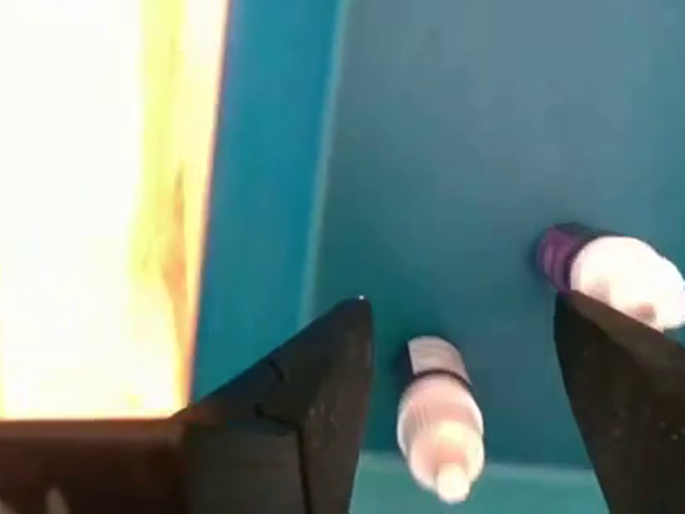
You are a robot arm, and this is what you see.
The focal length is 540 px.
Measured from the fingertips, the bottle at pixel (439, 415) is 22 millimeters away.
